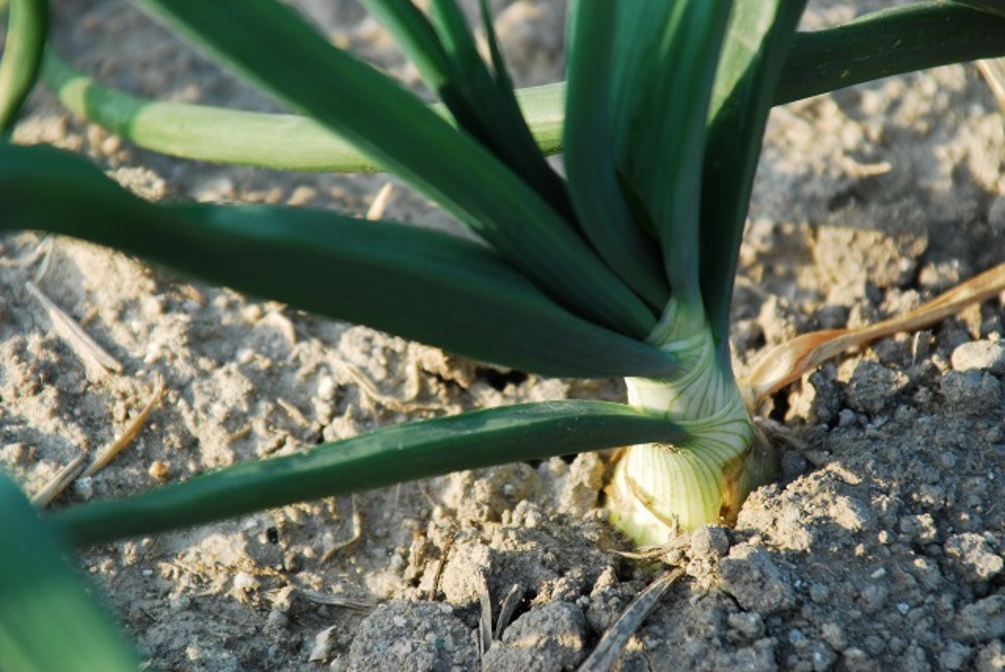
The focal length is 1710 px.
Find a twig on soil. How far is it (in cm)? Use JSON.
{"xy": [127, 434], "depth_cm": 53.3}
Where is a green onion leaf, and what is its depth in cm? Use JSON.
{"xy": [371, 467], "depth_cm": 39.9}
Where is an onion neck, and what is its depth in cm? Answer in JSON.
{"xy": [694, 459], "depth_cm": 47.7}
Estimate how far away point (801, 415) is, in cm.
51.9
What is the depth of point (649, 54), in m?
0.421
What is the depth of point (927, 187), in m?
0.583
